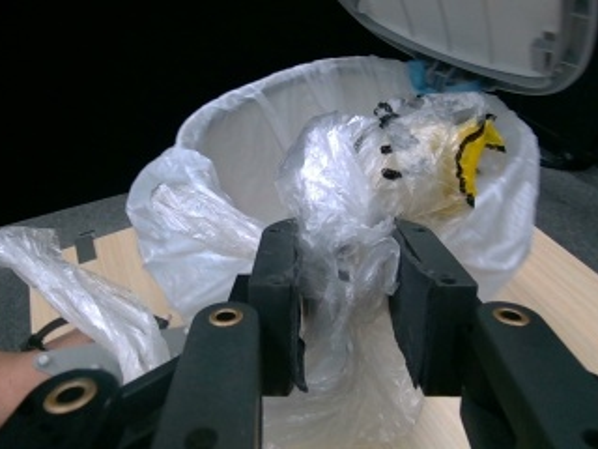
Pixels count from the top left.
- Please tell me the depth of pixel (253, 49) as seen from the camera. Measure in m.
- Close to 1.23 m.
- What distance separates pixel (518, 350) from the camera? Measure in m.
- Roughly 0.06 m.
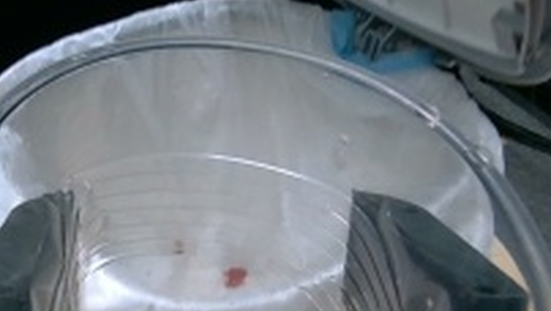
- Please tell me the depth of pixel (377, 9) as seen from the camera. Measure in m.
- Close to 0.31 m.
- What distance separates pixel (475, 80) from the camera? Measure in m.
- Roughly 1.90 m.
